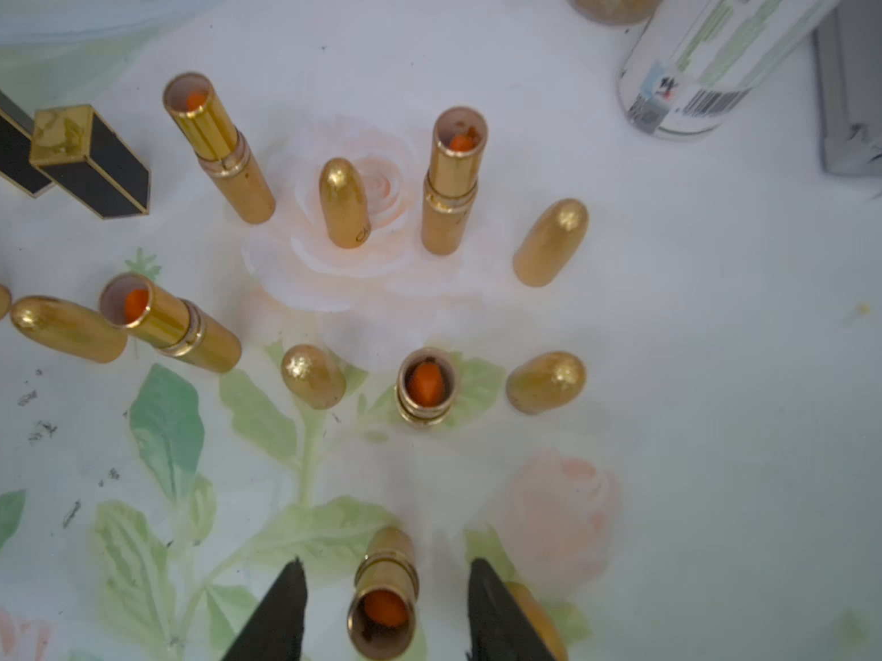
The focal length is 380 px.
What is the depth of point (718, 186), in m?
0.17
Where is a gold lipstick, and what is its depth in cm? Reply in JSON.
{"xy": [192, 103], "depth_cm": 12.2}
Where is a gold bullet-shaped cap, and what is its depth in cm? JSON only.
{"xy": [553, 240], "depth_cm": 13.9}
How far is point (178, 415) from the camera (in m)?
0.16
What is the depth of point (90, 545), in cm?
15.5
